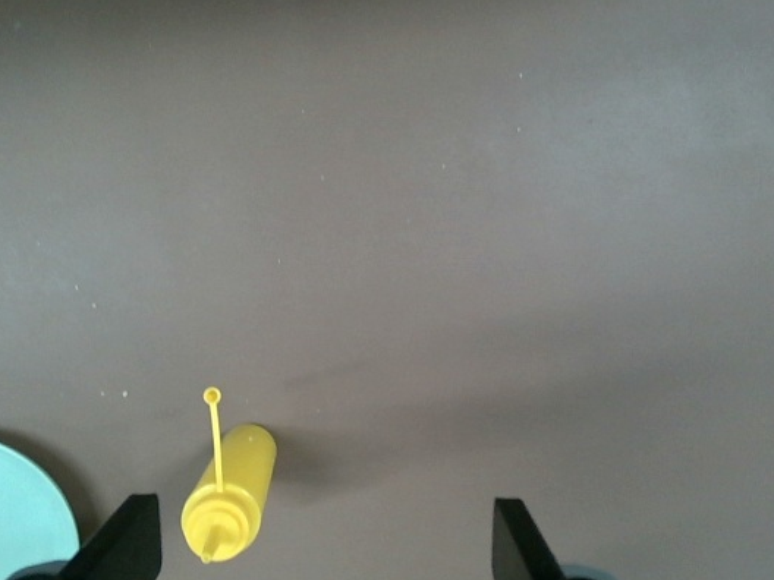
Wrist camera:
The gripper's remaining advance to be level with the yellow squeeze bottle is 16 cm.
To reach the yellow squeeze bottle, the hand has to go left.
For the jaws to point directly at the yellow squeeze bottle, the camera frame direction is down.
